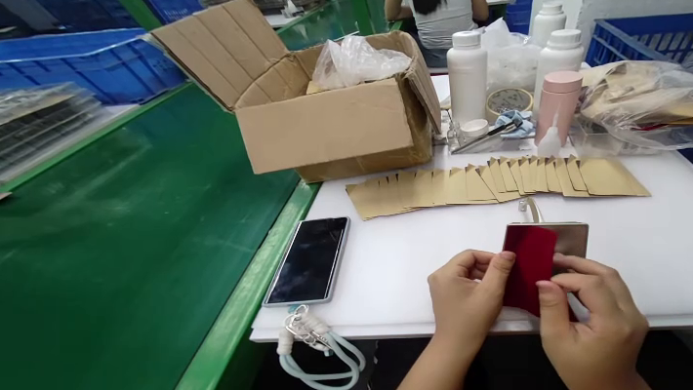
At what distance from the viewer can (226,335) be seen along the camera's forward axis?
1.196ft

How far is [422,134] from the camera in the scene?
1.550 feet

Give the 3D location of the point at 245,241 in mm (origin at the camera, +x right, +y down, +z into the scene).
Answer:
(-138, 91, 507)

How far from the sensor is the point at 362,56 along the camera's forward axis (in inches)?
22.48

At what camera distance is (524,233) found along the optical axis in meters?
0.243

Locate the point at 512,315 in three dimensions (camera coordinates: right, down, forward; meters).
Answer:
(0.159, 0.159, 0.266)

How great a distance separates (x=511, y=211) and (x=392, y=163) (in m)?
0.214

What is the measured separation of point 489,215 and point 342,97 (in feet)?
0.874

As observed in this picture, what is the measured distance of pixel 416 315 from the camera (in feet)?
1.004

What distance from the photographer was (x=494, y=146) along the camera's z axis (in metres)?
0.533

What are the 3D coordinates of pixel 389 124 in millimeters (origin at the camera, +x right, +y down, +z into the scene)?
(54, -113, 400)

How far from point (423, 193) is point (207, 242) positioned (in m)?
0.330

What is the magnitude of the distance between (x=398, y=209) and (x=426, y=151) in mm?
139

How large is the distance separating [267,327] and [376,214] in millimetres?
219

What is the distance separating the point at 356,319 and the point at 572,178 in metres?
0.386

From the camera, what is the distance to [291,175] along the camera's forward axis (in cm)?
62.8

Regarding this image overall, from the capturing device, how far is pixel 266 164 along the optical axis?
17.96 inches

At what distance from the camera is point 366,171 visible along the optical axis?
20.98 inches
